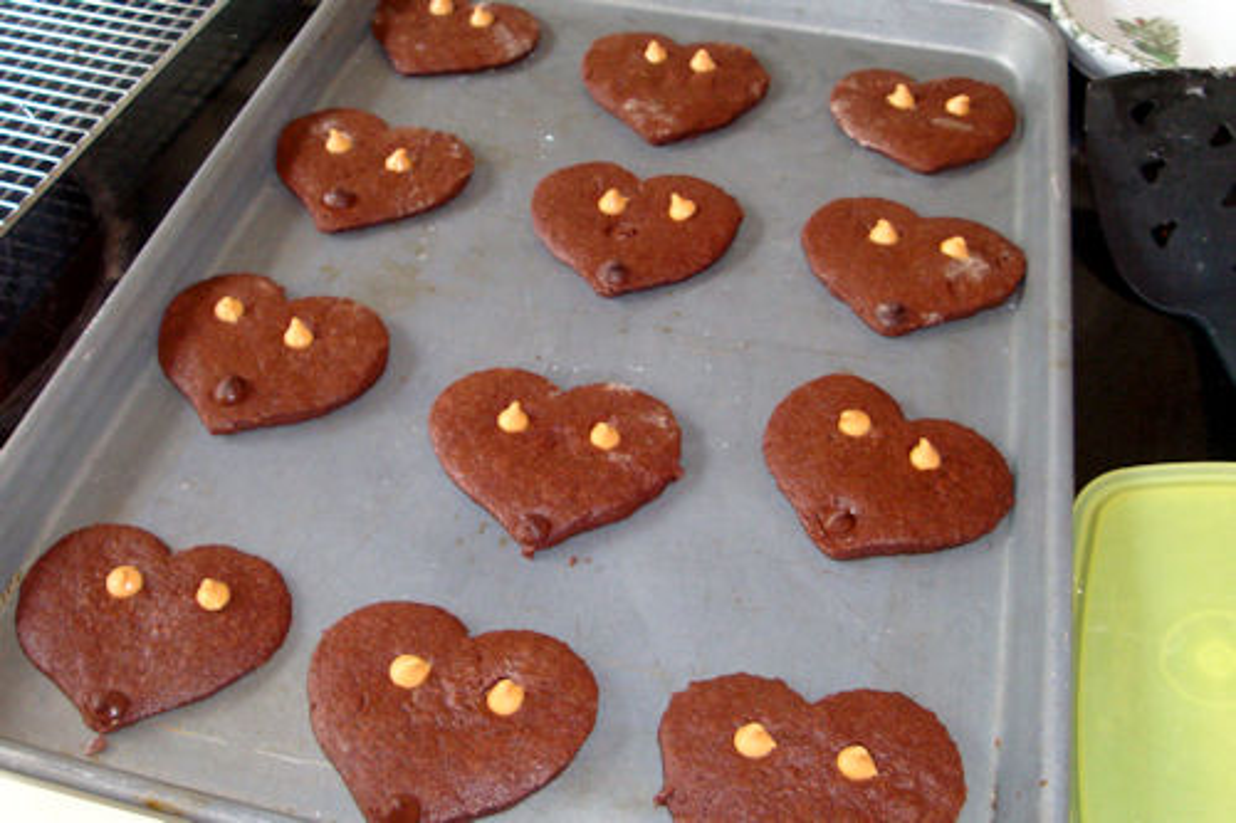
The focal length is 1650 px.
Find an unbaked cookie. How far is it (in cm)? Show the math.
Location: (443, 713)
Edges: (310, 700), (592, 725)
Span in the image = √((592 − 310)² + (725 − 700)²) = 283 px
Actual span ≈ 7.7 cm
Depth = focal length × actual span / span in the image = 1650 × 7.7 / 283 = 44.9 cm
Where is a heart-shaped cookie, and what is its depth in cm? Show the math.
Location: (147, 621)
Edges: (18, 626), (290, 616)
Span in the image = √((290 − 18)² + (626 − 616)²) = 272 px
Actual span ≈ 7.5 cm
Depth = focal length × actual span / span in the image = 1650 × 7.5 / 272 = 45.5 cm
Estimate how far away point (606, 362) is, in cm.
52.8
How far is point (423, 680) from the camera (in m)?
0.45
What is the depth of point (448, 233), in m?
0.56
